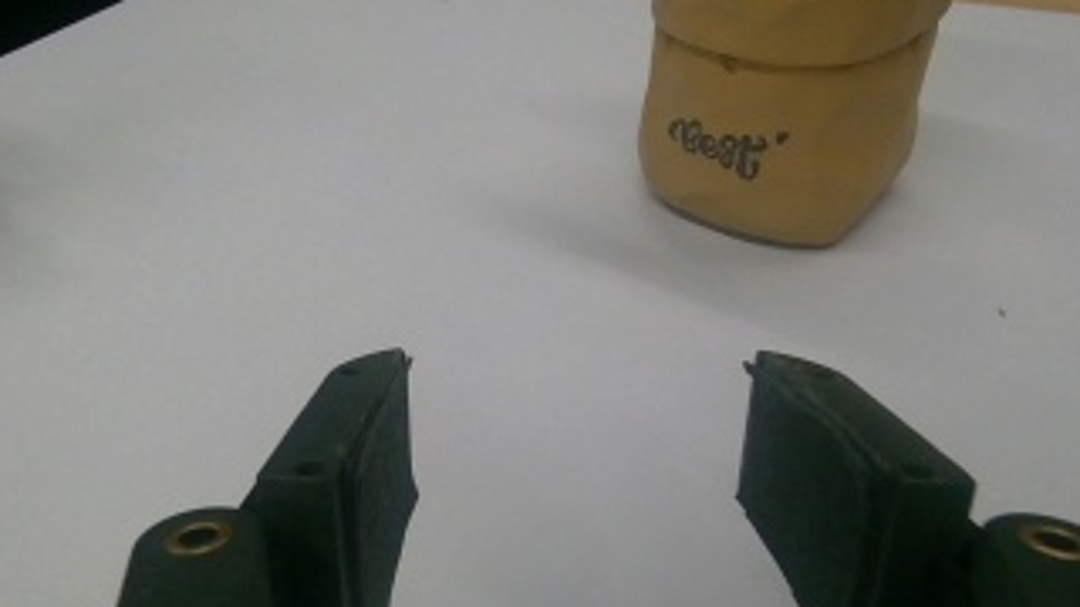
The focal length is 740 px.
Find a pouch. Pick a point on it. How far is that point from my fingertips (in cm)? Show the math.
Where the fingertips would meet: pixel (573, 423), depth ≈ 11.2 cm
Pouch: pixel (788, 102), depth ≈ 19.2 cm
Forward = object depth − fingertip depth = 19.2 − 11.2 = 8.0 cm
Right of the fingertips ≈ 6.3 cm
Down from the fingertips ≈ -8.0 cm
Distance = √(forward² + right² + down²) = √(8.0² + 6.3² + (-8.0)²) = 12.9 cm
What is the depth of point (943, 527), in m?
0.071
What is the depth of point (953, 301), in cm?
20.2
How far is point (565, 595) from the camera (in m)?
0.164
